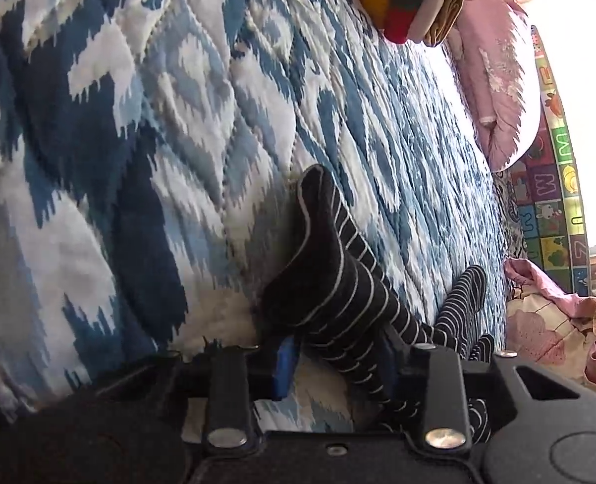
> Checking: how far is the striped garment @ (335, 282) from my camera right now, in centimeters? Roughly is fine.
13 centimeters
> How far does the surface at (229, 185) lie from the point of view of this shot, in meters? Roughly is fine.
0.14 meters
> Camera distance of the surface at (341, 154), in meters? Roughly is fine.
0.21 meters
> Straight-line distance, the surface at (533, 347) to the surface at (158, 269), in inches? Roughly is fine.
43 inches
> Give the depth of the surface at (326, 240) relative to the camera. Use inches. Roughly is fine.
5 inches
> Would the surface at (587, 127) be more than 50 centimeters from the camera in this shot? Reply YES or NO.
YES
